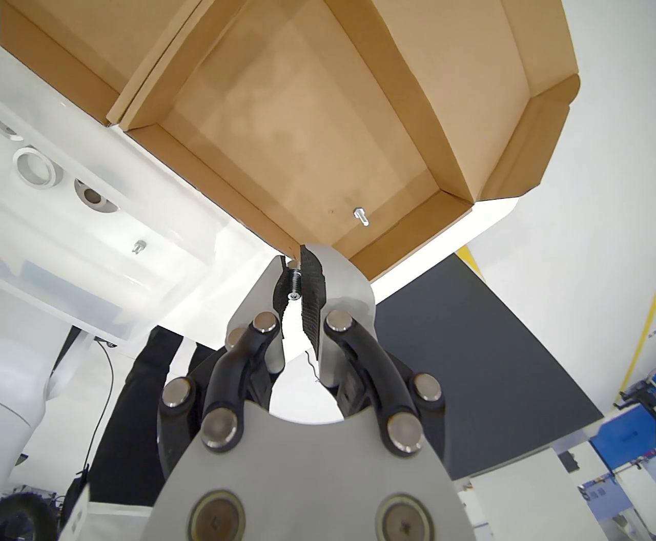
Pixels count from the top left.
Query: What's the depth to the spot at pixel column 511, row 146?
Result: The camera is separated from the spot at pixel column 511, row 146 by 296 mm.
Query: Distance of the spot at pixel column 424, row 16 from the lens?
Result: The z-distance from the camera to the spot at pixel column 424, row 16 is 194 mm.
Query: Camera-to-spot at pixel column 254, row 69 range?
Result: The spot at pixel column 254, row 69 has a depth from the camera of 241 mm.
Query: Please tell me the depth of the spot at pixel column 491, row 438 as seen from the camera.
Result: The distance from the camera to the spot at pixel column 491, row 438 is 652 mm.
